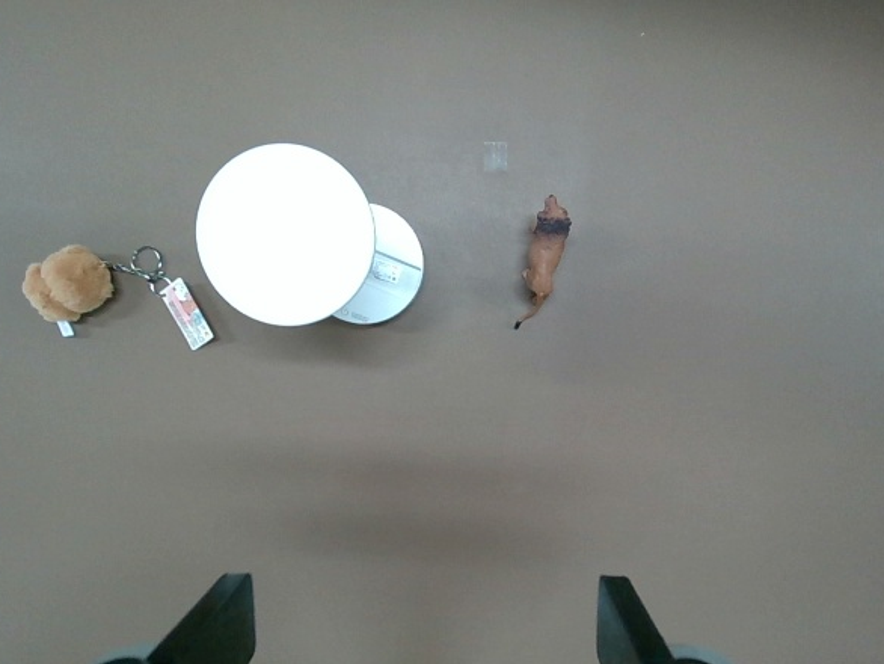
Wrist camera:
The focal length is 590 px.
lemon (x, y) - Not in the image.
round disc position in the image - column 282, row 233
